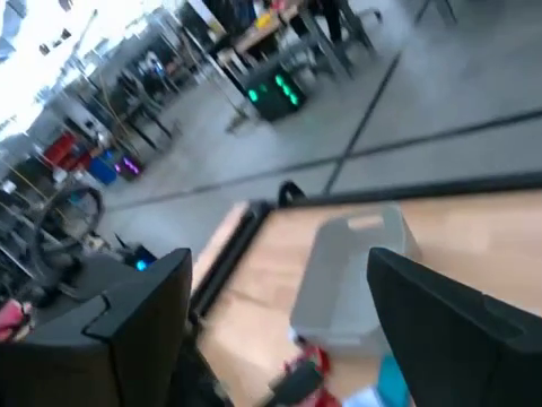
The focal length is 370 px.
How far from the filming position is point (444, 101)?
231.1 cm

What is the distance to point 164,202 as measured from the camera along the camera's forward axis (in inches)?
179.69

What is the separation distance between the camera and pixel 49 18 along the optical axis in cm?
447.3

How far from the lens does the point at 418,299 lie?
0.083 metres

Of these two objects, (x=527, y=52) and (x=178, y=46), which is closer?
(x=527, y=52)

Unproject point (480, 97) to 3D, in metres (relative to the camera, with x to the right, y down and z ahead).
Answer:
(1.175, -0.594, 2.117)

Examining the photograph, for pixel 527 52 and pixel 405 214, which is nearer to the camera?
pixel 405 214

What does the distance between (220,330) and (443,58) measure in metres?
2.695

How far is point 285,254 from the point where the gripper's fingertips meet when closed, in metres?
0.641

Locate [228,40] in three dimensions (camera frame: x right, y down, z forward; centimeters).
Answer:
(-47.2, -180.7, 402.7)

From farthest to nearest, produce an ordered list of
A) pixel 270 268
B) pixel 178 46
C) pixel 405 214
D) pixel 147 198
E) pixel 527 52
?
pixel 178 46
pixel 147 198
pixel 527 52
pixel 270 268
pixel 405 214

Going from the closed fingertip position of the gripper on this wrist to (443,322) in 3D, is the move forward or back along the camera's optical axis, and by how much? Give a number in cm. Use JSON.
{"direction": "back", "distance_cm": 3.5}

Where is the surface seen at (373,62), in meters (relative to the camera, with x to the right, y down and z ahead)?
(0.928, -1.283, 3.388)

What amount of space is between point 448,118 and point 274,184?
1.349m

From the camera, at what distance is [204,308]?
0.783 metres

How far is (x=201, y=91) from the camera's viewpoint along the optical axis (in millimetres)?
6215

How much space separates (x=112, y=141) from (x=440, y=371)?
6.096 meters

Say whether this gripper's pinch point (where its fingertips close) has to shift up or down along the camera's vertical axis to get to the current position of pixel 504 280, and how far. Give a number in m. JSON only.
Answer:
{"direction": "down", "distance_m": 0.072}

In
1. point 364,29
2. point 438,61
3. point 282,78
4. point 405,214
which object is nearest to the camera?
point 405,214

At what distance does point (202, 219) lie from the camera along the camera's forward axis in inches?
135.46

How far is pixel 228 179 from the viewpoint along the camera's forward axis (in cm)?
371.4

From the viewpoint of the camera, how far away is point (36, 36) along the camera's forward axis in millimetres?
4471

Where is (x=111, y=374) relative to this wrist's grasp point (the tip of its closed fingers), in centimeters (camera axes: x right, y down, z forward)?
(-3.0, 1.0, -5.2)

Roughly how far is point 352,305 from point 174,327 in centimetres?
49.5

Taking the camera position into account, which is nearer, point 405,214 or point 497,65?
point 405,214

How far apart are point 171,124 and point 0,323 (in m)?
4.848

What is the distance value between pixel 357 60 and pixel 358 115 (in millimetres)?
1065
